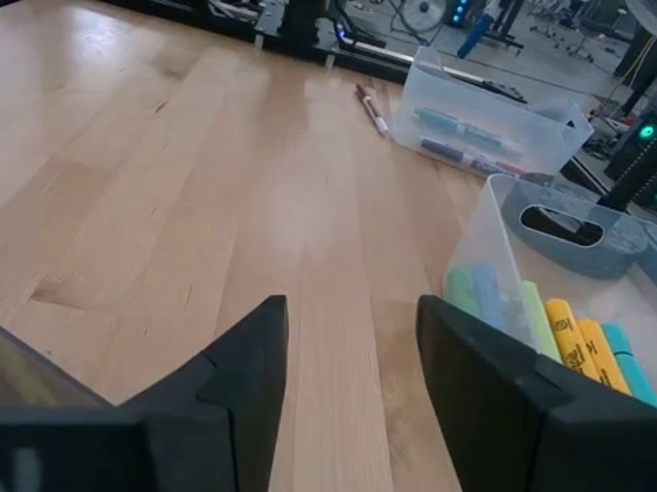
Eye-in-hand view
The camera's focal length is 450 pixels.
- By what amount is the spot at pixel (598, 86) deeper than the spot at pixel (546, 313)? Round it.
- That's about 123 inches.
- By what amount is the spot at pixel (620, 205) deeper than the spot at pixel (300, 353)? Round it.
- That's about 7 inches.
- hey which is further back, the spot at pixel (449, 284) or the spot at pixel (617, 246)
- the spot at pixel (617, 246)
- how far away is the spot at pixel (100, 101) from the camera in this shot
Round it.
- Looks like 15 inches.
